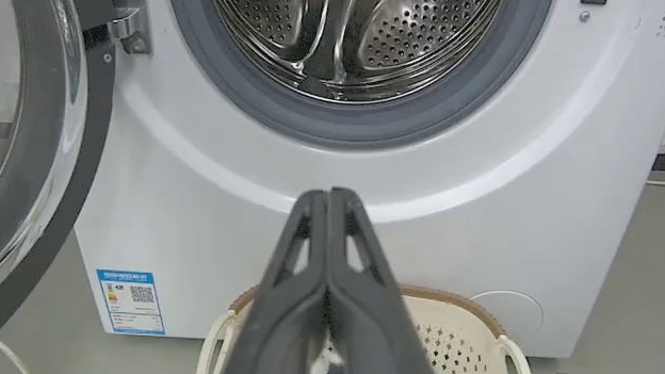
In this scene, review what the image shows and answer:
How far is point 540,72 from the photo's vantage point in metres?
0.480

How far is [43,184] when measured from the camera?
1.098ft

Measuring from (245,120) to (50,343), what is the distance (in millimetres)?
445

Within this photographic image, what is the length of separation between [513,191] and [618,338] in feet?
1.229

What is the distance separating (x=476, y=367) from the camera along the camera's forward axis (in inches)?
22.58

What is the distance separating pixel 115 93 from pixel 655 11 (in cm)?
48.9

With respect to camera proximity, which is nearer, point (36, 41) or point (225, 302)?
point (36, 41)

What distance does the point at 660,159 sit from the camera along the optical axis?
43.30 inches

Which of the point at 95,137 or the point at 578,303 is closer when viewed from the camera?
the point at 95,137

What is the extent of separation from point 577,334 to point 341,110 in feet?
1.348

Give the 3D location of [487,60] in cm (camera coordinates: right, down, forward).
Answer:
(14.3, -11.8, 47.9)

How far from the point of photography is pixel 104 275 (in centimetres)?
62.8

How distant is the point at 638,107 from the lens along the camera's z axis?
1.544 feet

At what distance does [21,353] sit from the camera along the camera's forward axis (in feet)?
2.282

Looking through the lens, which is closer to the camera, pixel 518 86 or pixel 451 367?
pixel 518 86

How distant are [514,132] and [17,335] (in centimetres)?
69.7

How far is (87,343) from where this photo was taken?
70.9 cm

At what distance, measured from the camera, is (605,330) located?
75.1 centimetres

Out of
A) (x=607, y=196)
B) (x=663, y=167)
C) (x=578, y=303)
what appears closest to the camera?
(x=607, y=196)

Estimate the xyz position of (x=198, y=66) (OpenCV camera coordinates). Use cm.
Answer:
(-13.0, -11.5, 50.0)

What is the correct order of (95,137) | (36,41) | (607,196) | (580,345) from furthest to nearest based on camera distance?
(580,345) > (607,196) > (95,137) > (36,41)

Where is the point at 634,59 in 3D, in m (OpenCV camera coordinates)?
(0.265, -0.112, 0.446)

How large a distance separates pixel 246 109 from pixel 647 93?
1.240 feet
